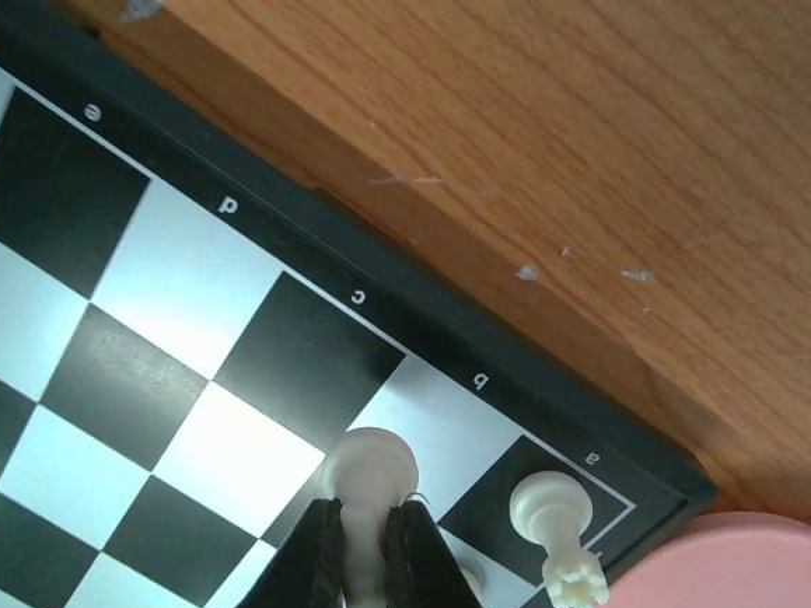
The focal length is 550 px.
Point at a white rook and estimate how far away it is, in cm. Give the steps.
Location: (558, 541)
Edge pixels: (532, 474), (597, 606)
Span in pixels = √((597 − 532)² + (606 − 474)²) = 147 px
Actual span ≈ 2.9 cm
Depth = focal length × actual span / span in pixels = 550 × 2.9 / 147 = 10.9 cm
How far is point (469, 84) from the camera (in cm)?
11.3
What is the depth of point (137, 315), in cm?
12.0
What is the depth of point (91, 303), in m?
0.120
